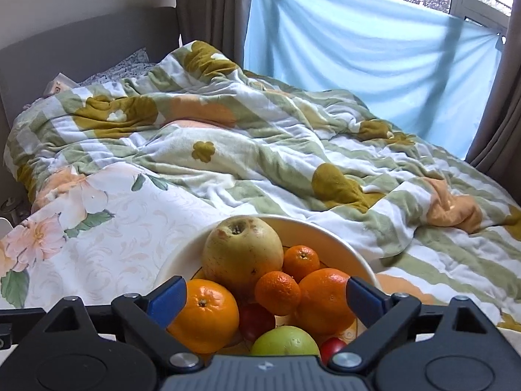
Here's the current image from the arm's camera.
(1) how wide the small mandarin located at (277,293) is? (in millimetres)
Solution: 35 millimeters.
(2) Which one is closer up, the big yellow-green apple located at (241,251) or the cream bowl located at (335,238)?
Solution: The big yellow-green apple.
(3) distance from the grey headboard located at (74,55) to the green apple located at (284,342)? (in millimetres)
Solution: 1368 millimeters.
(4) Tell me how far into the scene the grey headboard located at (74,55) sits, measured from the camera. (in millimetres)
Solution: 871 millimeters.
